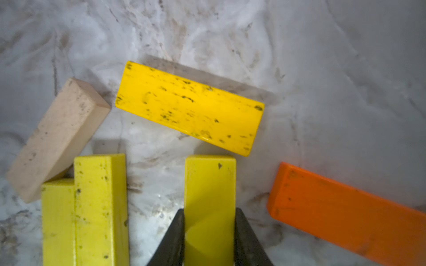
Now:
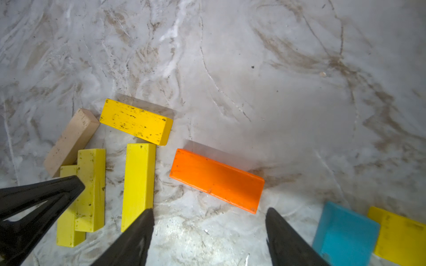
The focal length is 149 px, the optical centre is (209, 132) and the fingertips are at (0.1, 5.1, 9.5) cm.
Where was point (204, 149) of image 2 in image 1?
[326, 164]
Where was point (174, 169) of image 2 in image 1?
[282, 205]
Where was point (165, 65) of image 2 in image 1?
[241, 4]
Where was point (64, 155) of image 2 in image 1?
[47, 164]
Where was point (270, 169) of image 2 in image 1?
out of view
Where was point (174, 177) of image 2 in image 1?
[283, 218]
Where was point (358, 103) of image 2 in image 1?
out of view
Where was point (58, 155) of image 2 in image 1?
[34, 164]
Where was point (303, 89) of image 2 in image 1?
out of view
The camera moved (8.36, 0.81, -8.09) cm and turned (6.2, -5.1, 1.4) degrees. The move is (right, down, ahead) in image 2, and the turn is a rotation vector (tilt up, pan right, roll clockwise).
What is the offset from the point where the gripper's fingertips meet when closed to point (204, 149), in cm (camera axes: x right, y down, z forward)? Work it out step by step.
Match in image 1: (326, 164)
Lens distortion: small
Corrected for the turn = (326, 164) rotated by (-6.2, 5.1, -1.4) degrees = (354, 181)
Parallax in x = 354 − 204 = 150 px
Pixels from centre = 354 − 209 = 145 px
Depth = (focal length × move right − pixels from centre × move ahead) ÷ parallax = (149 × 8.36 − 145 × (-8.09)) ÷ 150 = (1245.64 − (-1173.05)) ÷ 150 = 2418.69 ÷ 150 = 16.1 cm
Right of the camera = (x − centre x) × depth ÷ focal length = (204 − 209) × 16.1 ÷ 149 = -0.5 cm
Down from the camera = (y − centre y) × depth ÷ focal length = (149 − 132) × 16.1 ÷ 149 = 1.8 cm
From the fingertips = (right, down, depth) − fingertips = (-0.5, 1.8, 16.1) − (0.1, 5.1, 9.5) = (-0.6, -3.3, 6.6) cm
If I closed now, would that point be between the fingertips? no
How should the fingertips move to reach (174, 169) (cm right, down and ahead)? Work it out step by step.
Match in image 1: (282, 205)
Lens distortion: small
Corrected for the turn = (282, 205) rotated by (-6.2, 5.1, -1.4) degrees = (307, 229)
Parallax in x = 307 − 174 = 133 px
Pixels from centre = 307 − 209 = 98 px
Depth = (focal length × move right − pixels from centre × move ahead) ÷ parallax = (149 × 8.36 − 98 × (-8.09)) ÷ 133 = (1245.64 − (-792.82)) ÷ 133 = 2038.46 ÷ 133 = 15.3 cm
Right of the camera ≈ -3.7 cm
Down from the camera ≈ 3.6 cm
From the fingertips = (right, down, depth) − fingertips = (-3.7, 3.6, 15.3) − (0.1, 5.1, 9.5) = (-3.8, -1.5, 5.8) cm
If I closed now, would that point be between the fingertips? no
